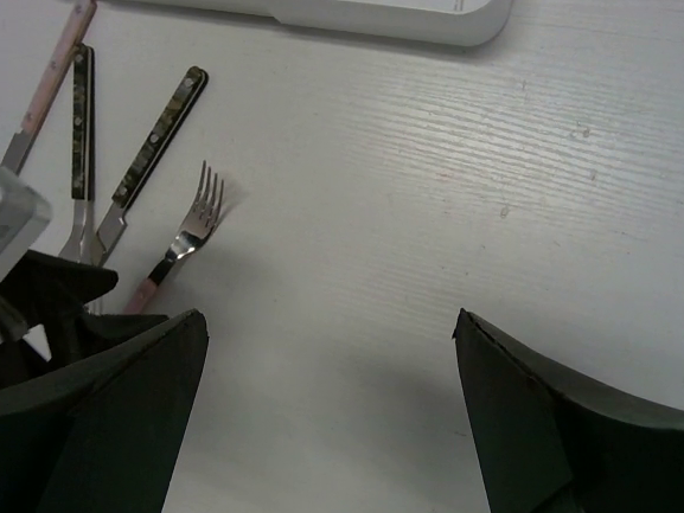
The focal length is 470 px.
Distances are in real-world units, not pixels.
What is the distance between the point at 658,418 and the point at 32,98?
17.57 inches

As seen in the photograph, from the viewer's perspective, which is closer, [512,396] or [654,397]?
[512,396]

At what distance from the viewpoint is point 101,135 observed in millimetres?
352

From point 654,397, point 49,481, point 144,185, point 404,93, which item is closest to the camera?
point 49,481

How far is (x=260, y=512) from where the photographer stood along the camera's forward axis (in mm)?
316

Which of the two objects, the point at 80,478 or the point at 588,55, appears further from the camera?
the point at 588,55

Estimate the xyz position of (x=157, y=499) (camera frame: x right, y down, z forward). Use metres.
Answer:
(-0.045, 0.059, 0.111)

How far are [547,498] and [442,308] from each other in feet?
0.614

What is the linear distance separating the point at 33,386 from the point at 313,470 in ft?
0.812

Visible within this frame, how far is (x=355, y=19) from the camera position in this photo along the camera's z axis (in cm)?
25.6

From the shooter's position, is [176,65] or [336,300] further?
[176,65]

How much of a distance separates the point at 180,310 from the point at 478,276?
0.207m

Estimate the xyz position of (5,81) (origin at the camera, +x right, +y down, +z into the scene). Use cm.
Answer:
(-27.6, -14.4, 38.6)

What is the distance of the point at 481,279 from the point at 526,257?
2.6 cm

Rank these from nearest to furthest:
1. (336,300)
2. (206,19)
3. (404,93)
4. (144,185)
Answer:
(404,93) < (336,300) < (206,19) < (144,185)

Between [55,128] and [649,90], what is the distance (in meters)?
0.403

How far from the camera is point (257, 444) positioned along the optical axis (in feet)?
1.030

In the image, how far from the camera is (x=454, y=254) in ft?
0.859

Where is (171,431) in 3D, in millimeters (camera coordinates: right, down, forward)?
(-44, 45, 119)

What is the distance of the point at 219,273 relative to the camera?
0.319m

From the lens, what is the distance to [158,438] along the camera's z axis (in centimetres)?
11.1

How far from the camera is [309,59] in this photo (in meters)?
0.289

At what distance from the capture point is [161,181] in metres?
0.334
